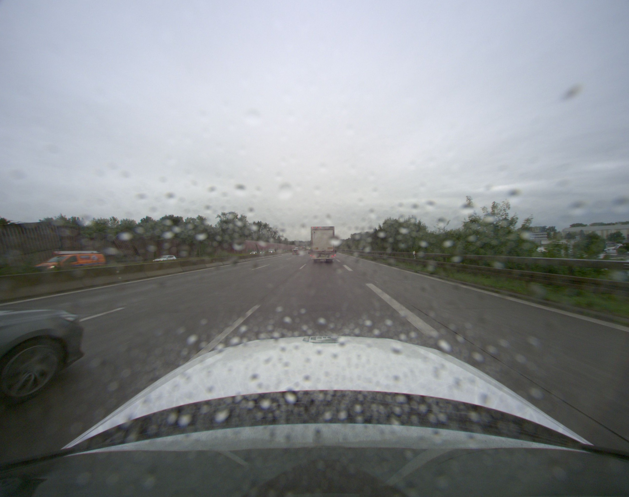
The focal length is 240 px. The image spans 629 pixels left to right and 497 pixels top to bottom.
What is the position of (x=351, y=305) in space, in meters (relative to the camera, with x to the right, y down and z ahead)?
(0.86, 1.53, 6.19)

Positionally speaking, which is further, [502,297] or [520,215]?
[520,215]

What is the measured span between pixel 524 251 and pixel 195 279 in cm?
2144

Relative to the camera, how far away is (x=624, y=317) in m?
4.70

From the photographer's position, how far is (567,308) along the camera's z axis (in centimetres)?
564

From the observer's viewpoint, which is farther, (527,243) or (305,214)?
(305,214)

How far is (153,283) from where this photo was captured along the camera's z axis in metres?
11.2

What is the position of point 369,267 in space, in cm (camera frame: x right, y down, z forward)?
(388, 157, 1813)

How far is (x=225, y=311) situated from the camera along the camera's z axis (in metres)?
5.89

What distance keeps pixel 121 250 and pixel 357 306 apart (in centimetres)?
4426

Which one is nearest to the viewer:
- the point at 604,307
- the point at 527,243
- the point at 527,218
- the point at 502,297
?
the point at 604,307

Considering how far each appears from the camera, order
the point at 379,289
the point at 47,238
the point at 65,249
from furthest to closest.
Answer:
the point at 65,249 → the point at 47,238 → the point at 379,289

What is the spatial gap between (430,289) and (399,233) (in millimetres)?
31740

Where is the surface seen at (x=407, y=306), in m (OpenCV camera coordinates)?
(2.27, 1.51, 6.05)

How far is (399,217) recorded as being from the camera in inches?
1735

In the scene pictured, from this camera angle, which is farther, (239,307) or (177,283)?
(177,283)

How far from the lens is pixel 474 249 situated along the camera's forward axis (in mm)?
18088

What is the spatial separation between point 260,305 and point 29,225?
3530cm

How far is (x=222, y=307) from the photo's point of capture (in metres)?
6.15

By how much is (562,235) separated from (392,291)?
13.2 meters

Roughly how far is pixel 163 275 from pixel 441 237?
1174 inches

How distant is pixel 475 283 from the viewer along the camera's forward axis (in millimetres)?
9397

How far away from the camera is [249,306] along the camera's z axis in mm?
6320
